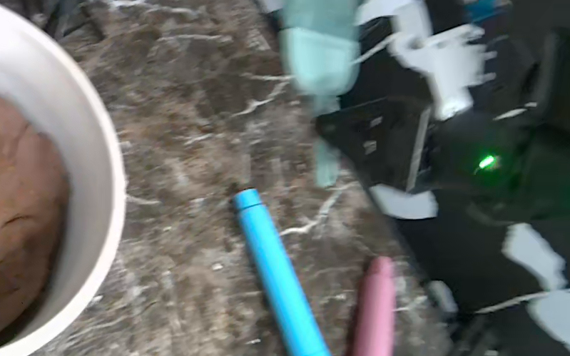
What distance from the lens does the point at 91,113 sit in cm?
27.7

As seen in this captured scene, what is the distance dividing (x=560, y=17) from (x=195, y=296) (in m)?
0.529

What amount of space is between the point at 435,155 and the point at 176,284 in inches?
9.89

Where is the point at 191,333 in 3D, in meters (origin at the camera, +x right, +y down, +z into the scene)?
(-0.093, 0.141, 0.469)

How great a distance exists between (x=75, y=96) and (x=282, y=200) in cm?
39.2

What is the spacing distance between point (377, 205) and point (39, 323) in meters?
0.626

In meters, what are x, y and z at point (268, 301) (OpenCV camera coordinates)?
(-0.025, 0.126, 0.557)

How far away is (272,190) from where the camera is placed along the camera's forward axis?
639 mm

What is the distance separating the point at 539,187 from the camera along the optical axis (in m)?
0.383

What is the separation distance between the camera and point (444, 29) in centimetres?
41.3

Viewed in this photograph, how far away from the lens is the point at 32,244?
10.97 inches

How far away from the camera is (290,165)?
68.8cm

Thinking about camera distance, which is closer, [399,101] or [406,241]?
[399,101]

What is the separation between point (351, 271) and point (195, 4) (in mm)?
404

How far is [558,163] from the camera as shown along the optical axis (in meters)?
0.377

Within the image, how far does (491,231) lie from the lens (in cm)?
75.1

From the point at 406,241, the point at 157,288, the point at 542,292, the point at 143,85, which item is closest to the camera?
the point at 157,288

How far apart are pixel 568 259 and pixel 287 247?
1.092 feet

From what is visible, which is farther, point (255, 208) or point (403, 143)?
point (255, 208)

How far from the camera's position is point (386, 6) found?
78.9 centimetres

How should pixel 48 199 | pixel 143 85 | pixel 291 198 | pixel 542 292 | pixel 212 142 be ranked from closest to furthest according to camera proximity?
pixel 48 199, pixel 143 85, pixel 212 142, pixel 291 198, pixel 542 292

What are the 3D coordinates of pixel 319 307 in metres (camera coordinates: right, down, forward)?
(0.030, 0.140, 0.612)

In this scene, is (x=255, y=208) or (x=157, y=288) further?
(x=255, y=208)
